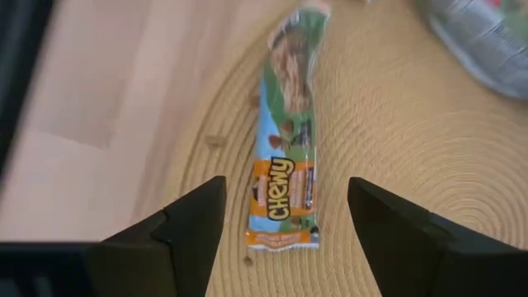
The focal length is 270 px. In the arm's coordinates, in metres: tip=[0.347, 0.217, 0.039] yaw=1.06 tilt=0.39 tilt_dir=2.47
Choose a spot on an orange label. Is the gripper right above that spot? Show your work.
Orange label: at (282, 191)
Spot straight below the gripper: (280, 185)
Gap right in the picture ≈ 0.002 m
Gap up in the picture ≈ -0.003 m
Picture right, in the arm's axes = (cos(yaw), sin(yaw)) = (cos(1.06), sin(1.06)) = (0.489, 0.872)
Picture up, in the arm's axes = (-sin(yaw), cos(yaw)) = (-0.872, 0.489)
Move = gap right × picture right + gap up × picture up = 0.002 × (0.489, 0.872) + (-0.003) × (-0.872, 0.489) = (0.004, 0.000) m
Target = tip + move = (0.347, 0.217) + (0.004, 0.000) = (0.351, 0.217) m
Length of the move = √(0.004² + 0.000²) = 0.004 m
Lined up (within 0.02 m)? 0.004 < 0.02, so yes
